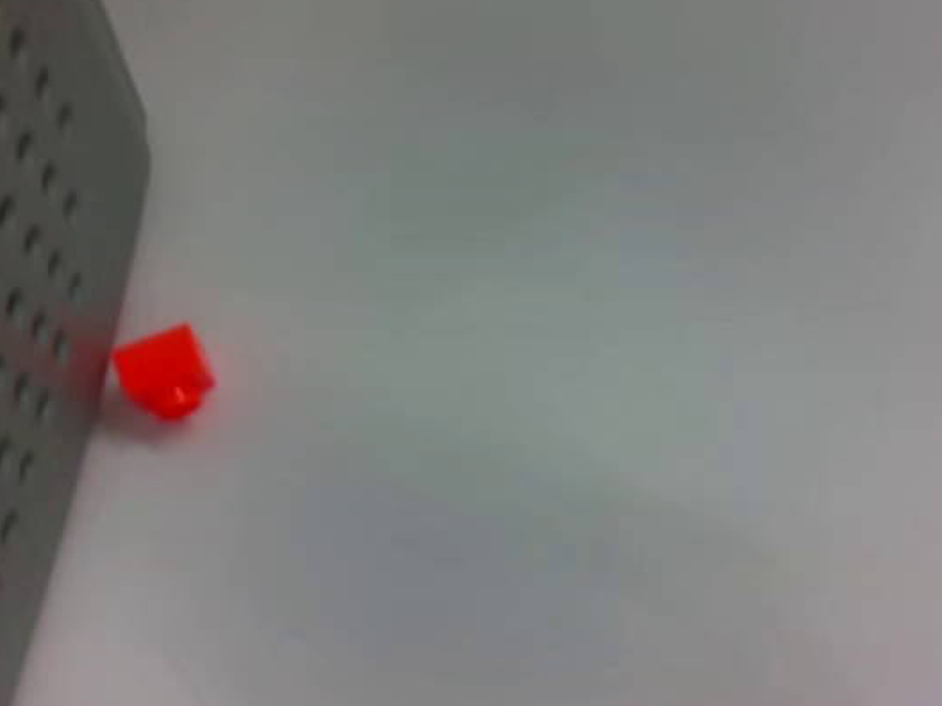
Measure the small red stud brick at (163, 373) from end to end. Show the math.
Real span ~ 1.8 cm
Opposite edges: (149, 337), (182, 418)
Span in pixels = sqrt((182 - 149)**2 + (418 - 337)**2) = 87 px
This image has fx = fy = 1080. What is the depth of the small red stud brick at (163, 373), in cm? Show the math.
Depth = focal length * real span / span in pixels = 1080 * 1.8 / 87 = 22.3 cm
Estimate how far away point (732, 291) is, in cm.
21.9
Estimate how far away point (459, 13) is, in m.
0.238
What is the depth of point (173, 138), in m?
0.233
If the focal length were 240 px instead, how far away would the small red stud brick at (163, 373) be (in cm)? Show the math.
Depth = focal length * real span / span in pixels = 240 * 1.8 / 87 = 5.0 cm
